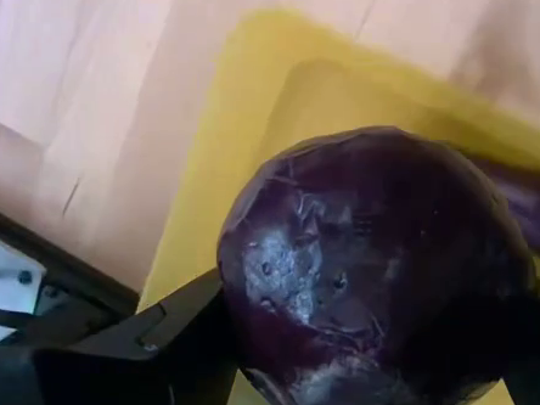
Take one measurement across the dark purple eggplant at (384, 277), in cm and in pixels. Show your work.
Physical span ≈ 6.2 cm
Endpoints: (230, 311), (525, 246)
Apparent span = √((525 - 230)² + (311 - 246)²) = 302 px
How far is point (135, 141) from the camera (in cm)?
23.0
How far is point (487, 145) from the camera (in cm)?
19.5
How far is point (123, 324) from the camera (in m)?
0.069
